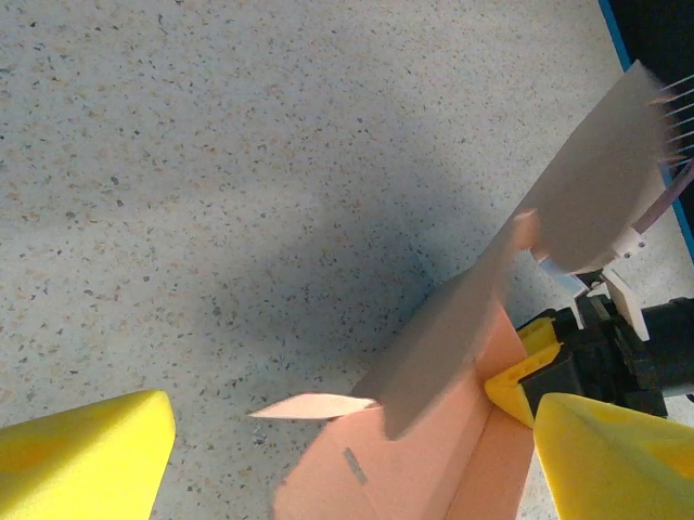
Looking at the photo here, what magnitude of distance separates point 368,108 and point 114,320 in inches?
8.70

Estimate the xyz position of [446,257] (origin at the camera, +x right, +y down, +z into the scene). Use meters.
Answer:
(0.077, -0.002, 0.328)

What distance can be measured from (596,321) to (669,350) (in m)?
0.040

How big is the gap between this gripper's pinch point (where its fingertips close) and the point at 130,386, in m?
0.150

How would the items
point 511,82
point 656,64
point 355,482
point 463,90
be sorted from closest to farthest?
point 355,482 → point 463,90 → point 511,82 → point 656,64

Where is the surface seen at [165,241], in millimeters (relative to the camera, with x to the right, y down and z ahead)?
(-95, -10, 219)

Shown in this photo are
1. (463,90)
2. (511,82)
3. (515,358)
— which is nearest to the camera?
(515,358)

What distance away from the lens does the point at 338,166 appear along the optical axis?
11.38 inches

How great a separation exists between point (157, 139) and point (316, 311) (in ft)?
0.432

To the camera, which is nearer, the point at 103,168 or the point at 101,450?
the point at 101,450

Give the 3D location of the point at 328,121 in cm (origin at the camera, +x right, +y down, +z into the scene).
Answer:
(-1.3, -9.5, 29.1)

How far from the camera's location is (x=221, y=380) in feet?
0.725

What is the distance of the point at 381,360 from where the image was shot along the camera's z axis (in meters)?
0.268

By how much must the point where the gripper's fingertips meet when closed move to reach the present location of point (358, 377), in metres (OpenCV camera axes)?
(0.006, 0.040, 0.173)

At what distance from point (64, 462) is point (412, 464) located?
0.244 metres

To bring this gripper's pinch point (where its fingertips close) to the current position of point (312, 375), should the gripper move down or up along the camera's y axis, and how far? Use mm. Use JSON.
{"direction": "down", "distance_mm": 34}

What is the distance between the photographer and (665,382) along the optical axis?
0.251m

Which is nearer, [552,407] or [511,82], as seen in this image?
[552,407]

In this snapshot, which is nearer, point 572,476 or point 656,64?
point 572,476

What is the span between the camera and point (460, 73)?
0.384 meters

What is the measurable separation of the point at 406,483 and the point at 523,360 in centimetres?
11.4

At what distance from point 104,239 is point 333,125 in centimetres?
16.4

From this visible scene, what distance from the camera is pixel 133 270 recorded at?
0.685 feet

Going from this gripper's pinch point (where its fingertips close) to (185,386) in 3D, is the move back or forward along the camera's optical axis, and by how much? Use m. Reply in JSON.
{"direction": "forward", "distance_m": 0.118}

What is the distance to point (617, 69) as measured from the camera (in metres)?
0.580

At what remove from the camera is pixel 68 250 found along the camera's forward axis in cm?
19.5

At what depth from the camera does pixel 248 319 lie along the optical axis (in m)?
0.235
